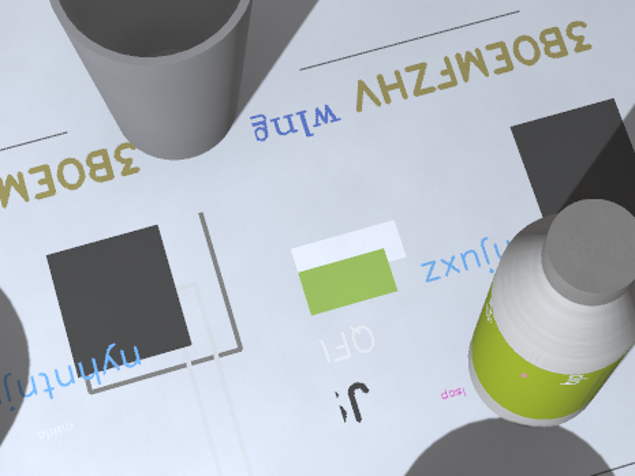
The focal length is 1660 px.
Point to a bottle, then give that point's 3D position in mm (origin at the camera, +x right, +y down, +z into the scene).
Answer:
[561,313], at (76, 23, 511)

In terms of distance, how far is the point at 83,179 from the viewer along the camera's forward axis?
649 mm

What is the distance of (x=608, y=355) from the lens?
526mm

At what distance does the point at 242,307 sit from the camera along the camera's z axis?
633 mm

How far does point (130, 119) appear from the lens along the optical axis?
0.61 m

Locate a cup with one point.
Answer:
(157, 11)

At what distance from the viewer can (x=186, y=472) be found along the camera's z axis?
0.61m

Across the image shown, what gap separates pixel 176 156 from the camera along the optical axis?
2.121 feet
